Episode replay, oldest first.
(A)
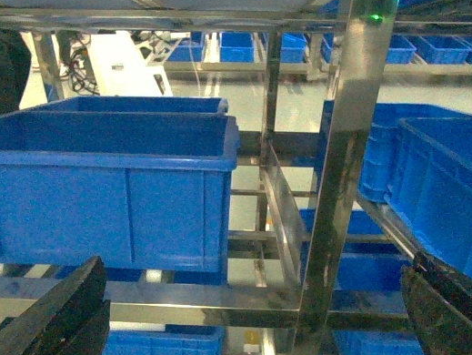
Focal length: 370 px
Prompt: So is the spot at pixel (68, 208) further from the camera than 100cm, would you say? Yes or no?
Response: no

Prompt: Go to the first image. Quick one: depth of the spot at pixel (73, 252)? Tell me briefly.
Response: Close to 50.8cm.

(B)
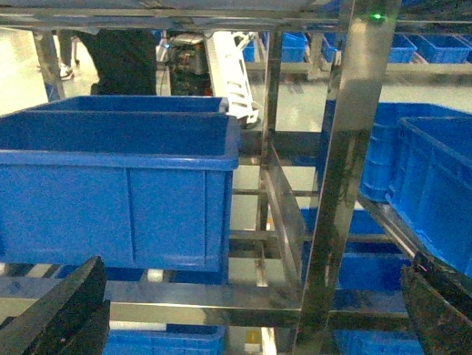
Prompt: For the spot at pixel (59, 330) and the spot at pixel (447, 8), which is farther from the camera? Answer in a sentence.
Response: The farther one is the spot at pixel (447, 8).

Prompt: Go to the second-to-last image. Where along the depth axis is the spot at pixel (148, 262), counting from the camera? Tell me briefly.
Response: Somewhere near 51.2cm.

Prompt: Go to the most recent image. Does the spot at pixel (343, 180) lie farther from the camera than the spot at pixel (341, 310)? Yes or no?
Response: no

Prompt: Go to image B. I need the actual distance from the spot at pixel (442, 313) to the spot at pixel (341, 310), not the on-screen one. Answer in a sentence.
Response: It's about 41.6cm.

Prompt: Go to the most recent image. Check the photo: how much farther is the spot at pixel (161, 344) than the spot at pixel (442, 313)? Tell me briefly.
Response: 63.0cm, approximately.

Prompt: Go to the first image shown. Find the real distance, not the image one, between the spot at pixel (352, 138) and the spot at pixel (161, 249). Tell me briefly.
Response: Roughly 29.7cm.

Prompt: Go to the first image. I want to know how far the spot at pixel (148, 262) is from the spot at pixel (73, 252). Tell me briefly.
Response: 10.7cm

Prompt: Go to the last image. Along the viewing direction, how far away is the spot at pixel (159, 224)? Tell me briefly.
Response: Close to 49.0cm.

